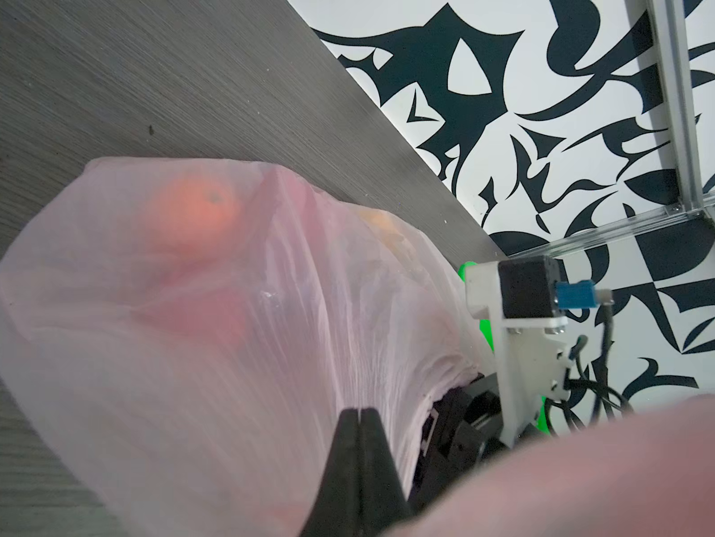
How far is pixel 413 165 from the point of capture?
2.019 feet

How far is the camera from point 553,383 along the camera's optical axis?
0.527 feet

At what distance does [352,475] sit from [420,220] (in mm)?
537

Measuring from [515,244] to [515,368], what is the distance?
878 mm

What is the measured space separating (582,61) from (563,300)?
0.58 m

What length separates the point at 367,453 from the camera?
0.246 ft

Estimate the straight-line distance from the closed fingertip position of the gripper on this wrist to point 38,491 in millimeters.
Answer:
194

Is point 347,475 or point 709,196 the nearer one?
point 347,475

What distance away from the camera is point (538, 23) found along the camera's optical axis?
0.47 m

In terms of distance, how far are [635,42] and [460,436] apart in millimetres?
675

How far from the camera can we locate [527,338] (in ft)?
0.54

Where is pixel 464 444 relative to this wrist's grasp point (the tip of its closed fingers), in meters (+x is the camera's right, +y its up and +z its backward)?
(0.053, -0.031, -0.052)

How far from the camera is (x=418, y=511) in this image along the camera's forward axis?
170 millimetres

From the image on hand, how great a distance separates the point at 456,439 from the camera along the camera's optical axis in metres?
0.15

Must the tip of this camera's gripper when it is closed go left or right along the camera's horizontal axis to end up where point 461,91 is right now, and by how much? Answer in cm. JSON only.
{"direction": "right", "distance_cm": 20.3}

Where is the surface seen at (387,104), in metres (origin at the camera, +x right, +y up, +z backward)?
(0.060, 0.313, -0.603)

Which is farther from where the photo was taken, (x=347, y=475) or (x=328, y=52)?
(x=328, y=52)

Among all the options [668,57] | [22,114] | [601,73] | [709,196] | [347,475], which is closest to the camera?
[347,475]

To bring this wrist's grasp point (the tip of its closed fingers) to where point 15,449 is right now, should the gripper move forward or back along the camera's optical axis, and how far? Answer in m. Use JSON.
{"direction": "forward", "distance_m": 0.066}

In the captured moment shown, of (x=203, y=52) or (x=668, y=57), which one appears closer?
(x=203, y=52)

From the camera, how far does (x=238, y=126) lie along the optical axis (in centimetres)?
32.0

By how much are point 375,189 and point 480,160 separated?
0.36m

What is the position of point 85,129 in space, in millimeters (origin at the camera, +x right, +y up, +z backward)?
(-204, 97, -218)

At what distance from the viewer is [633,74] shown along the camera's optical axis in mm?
523

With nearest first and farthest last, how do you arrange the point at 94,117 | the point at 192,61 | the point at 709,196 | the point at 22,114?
the point at 22,114
the point at 94,117
the point at 192,61
the point at 709,196

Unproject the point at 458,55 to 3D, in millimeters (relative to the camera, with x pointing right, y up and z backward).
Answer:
(179, 355, -523)

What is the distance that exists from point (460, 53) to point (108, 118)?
53.6 cm
